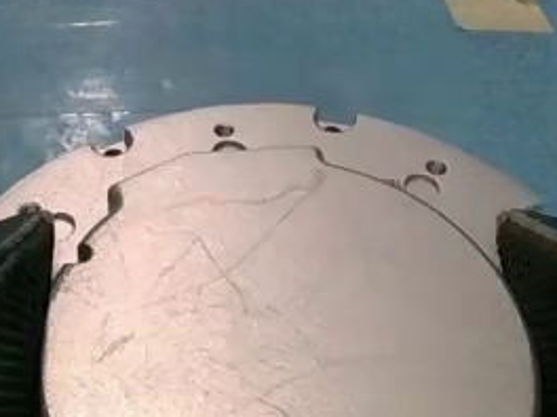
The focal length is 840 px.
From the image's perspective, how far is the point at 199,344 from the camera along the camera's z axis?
8.8cm

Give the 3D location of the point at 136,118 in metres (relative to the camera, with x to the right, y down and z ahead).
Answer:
(-0.033, -0.020, 0.187)

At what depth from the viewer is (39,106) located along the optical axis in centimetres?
18.5

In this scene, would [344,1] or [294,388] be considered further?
[344,1]

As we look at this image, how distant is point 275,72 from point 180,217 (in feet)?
0.35

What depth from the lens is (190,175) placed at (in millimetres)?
106

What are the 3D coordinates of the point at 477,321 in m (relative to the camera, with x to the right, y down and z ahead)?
(0.021, 0.012, 0.093)

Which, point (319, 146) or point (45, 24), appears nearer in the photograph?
point (319, 146)

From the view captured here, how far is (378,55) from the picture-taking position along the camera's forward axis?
21.0cm

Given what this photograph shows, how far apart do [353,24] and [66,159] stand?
12.3 centimetres

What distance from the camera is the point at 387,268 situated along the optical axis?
97 mm

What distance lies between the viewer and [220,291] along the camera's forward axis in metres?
0.09

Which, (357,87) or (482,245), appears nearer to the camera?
(482,245)

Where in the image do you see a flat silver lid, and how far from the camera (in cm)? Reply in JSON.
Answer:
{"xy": [285, 361], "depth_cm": 8.7}

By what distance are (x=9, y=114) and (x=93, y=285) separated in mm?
103

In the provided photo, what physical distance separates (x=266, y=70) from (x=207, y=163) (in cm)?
9.8

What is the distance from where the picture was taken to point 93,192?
4.18 inches

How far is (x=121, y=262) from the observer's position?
3.75 inches
